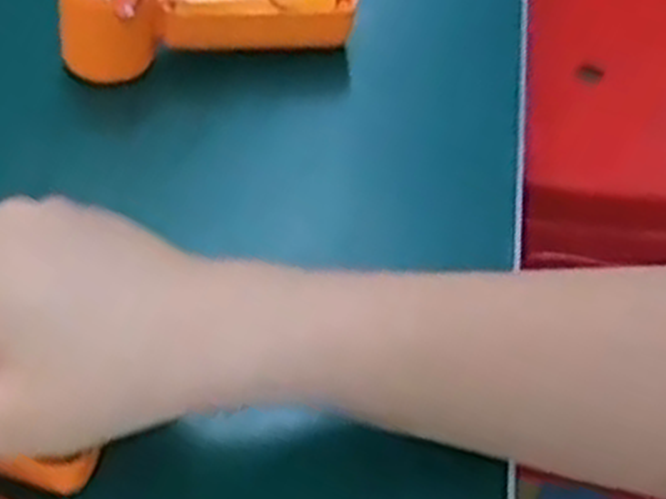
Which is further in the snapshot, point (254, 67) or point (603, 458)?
point (254, 67)

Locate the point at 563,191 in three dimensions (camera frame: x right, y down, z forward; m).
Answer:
(0.170, -0.044, 0.894)

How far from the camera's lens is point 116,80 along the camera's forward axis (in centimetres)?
49.0

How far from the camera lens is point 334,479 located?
0.393 m

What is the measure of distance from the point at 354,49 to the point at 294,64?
29 millimetres

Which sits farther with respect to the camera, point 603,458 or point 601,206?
point 601,206

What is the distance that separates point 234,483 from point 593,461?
4.55 inches

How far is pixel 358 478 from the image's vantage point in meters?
0.395

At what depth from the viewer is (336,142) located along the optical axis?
52.1 centimetres

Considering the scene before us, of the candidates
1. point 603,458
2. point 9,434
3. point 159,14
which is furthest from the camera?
point 159,14

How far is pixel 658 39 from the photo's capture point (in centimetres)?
98.0

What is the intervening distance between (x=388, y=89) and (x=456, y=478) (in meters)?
0.199

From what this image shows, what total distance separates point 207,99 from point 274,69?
0.033m

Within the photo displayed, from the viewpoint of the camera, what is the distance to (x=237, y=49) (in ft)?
1.640

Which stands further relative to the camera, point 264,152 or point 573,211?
point 573,211

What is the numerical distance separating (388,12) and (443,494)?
238 mm

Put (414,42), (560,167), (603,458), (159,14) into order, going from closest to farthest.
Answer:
(603,458) → (159,14) → (414,42) → (560,167)

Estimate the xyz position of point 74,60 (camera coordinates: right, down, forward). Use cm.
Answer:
(-11.2, -8.3, 48.4)

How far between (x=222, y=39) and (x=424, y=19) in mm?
99

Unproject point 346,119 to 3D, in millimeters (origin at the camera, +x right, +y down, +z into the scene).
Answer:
(5, -59, 519)

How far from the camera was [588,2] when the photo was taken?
978 mm

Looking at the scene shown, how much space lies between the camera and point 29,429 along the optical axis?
32.0 cm

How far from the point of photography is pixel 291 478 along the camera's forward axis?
0.392 metres
